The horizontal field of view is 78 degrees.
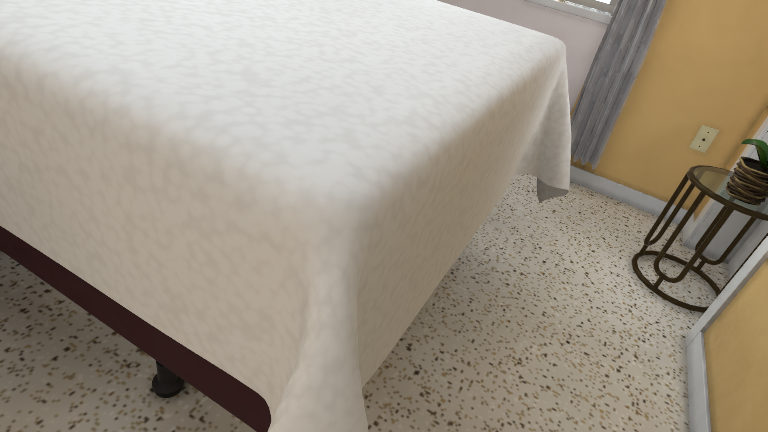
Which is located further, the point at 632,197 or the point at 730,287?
the point at 632,197

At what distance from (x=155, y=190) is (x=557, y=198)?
2062 millimetres

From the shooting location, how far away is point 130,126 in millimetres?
592

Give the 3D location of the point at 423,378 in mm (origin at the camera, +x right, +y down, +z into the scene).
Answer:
(108, 444, 1294)

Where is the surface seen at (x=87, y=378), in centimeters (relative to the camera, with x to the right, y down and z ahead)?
(-69.4, 38.0, 110.8)

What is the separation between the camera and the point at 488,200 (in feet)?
4.308

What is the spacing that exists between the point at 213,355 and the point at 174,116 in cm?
36.7

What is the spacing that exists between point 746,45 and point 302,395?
230.7 cm

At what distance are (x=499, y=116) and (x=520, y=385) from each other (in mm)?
796

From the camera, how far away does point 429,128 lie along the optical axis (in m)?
0.708

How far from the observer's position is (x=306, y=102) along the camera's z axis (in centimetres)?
68.0

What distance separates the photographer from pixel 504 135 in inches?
42.54

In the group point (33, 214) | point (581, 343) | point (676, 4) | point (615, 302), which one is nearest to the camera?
point (33, 214)

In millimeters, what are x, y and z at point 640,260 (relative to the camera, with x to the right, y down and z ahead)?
(1088, 189, 2007)

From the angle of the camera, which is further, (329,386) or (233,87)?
(233,87)

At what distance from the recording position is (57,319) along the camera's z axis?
1.222 meters

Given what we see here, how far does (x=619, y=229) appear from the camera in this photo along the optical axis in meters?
2.192

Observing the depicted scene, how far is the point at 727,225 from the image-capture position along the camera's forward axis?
6.762 ft

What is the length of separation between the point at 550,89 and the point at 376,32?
683 mm

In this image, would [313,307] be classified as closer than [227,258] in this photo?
Yes

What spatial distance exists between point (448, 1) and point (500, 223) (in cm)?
121.2

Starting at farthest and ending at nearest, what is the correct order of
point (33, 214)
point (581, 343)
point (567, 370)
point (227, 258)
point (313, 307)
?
point (581, 343) → point (567, 370) → point (33, 214) → point (227, 258) → point (313, 307)

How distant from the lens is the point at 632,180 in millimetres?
2374
